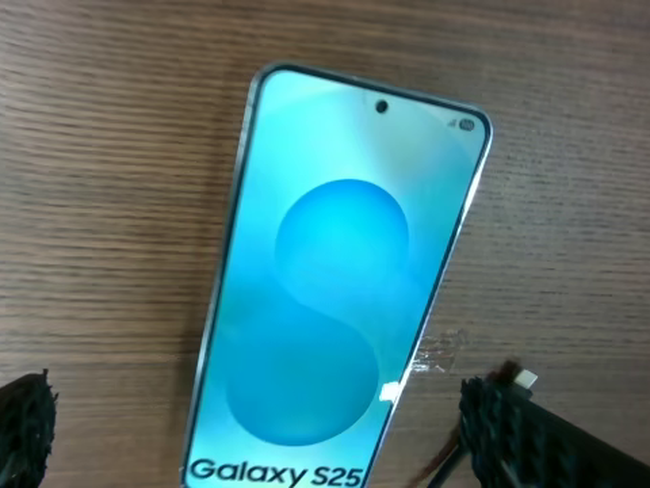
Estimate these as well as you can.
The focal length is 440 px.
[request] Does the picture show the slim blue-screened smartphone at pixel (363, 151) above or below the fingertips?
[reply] Above.
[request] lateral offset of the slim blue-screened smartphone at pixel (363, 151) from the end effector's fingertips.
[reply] 2.8 cm to the right.
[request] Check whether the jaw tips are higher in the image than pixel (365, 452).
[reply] Yes.
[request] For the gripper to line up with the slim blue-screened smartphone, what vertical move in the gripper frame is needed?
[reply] 4.2 cm up.
